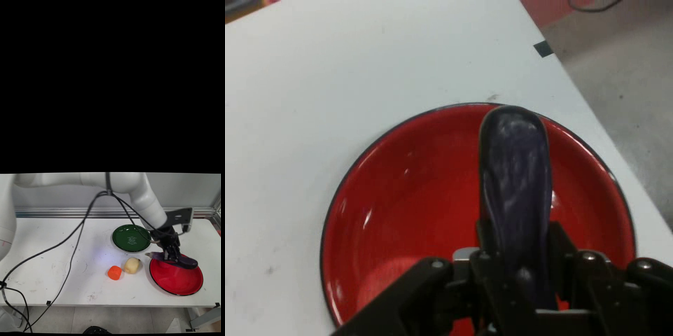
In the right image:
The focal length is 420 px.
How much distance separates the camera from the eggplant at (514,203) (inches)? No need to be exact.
roughly 7 in
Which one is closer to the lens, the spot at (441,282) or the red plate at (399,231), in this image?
the spot at (441,282)
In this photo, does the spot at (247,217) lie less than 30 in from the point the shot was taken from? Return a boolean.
true
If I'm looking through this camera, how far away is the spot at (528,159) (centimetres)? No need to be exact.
roughly 18 cm
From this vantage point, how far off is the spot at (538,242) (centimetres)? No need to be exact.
roughly 17 cm
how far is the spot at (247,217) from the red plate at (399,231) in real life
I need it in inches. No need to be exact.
roughly 6 in
